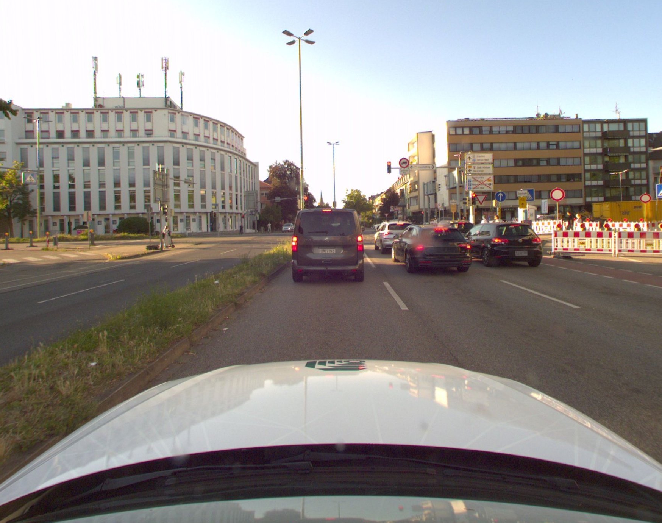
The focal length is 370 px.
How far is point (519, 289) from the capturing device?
803 centimetres

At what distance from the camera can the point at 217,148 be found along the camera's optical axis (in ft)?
217

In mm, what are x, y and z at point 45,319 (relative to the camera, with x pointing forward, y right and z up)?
(6339, -4823, -943)

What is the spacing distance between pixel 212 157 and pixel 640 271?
66.1 metres

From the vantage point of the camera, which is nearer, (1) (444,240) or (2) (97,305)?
(2) (97,305)

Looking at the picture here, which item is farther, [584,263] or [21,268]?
[21,268]

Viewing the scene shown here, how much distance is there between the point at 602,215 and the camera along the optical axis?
39368 millimetres

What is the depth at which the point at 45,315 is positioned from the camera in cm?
675

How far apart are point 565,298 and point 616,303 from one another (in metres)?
0.77

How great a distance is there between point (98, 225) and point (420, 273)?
216ft

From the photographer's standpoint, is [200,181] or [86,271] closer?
[86,271]

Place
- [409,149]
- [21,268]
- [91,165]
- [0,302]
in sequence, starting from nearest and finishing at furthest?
[0,302] < [21,268] < [91,165] < [409,149]

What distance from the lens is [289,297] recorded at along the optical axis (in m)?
7.69

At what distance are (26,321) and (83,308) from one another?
3.06 feet

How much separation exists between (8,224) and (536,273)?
71313mm

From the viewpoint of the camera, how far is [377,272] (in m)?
11.1

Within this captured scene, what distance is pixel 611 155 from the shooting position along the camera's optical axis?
62223mm

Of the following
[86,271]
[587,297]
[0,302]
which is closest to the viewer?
[587,297]

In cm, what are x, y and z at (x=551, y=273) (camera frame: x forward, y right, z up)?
(1037, 618, -31)

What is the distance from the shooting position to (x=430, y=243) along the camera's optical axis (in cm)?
1026

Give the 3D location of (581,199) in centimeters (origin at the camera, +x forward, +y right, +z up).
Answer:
(6250, 4314, 1061)

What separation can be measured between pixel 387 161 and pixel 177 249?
16.0 meters

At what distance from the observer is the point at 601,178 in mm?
62308
